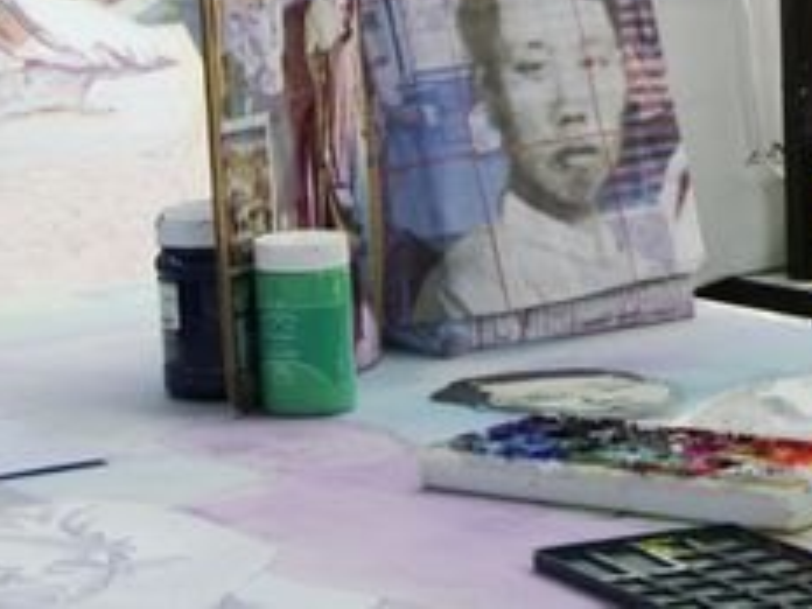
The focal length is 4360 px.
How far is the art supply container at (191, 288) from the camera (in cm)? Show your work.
Endpoints: (182, 202), (196, 402)
Real size ≈ 12.9 cm
Size in pixels = √((196 − 182)² + (402 − 202)²) = 200 px
Distance = focal length × real size ÷ size in pixels = 4360 × 12.9 ÷ 200 = 281.2 cm
